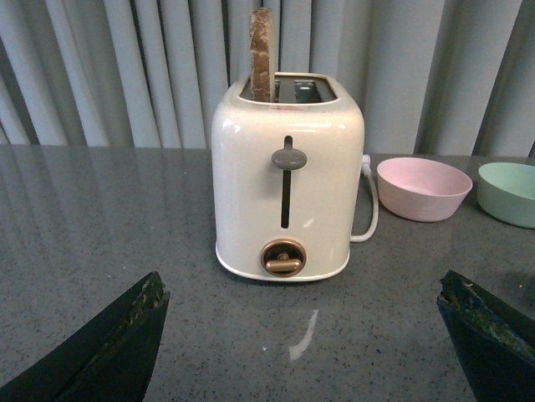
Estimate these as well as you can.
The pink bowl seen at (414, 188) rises 1.8 inches from the counter.
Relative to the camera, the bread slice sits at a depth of 11.7 inches.
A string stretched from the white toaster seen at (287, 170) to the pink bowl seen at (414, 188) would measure 12.6 inches.
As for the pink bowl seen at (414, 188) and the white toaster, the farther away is the pink bowl.
